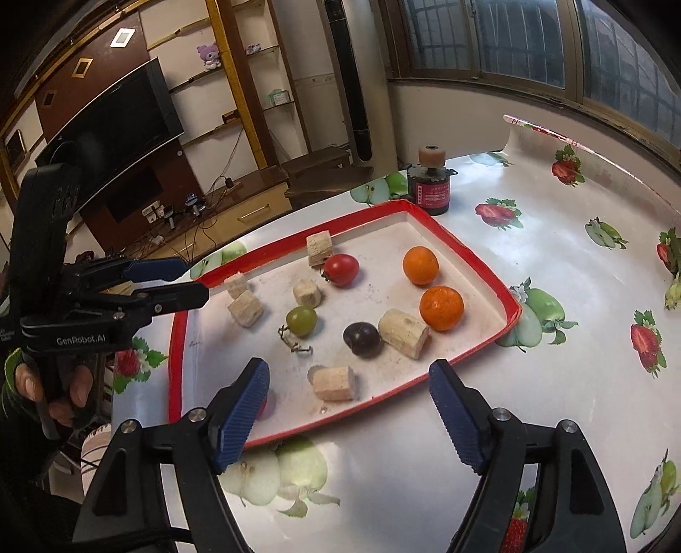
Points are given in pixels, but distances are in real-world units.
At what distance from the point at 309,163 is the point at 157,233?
122.1cm

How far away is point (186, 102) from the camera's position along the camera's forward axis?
1.21 meters

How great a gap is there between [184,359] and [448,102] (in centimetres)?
182.9

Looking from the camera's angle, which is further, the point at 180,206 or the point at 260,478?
the point at 180,206

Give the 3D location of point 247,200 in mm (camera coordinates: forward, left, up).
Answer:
(1574, 666, 611)

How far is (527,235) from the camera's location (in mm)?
269

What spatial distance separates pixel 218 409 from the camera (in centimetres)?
7.5

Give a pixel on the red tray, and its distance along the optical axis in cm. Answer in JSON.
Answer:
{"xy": [468, 255], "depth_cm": 22.7}

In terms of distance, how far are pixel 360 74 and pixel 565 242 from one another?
1745 mm

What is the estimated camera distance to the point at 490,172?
0.38 meters

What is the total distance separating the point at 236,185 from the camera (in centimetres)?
172.1

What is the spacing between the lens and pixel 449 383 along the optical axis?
0.09 m

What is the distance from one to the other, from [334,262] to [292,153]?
79.35 inches

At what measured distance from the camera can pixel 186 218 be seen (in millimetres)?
1550

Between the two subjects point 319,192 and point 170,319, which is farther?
point 319,192

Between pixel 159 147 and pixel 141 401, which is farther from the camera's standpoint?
pixel 159 147

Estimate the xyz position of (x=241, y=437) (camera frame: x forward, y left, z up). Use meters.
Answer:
(0.076, 0.037, -0.051)

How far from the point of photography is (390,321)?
195mm
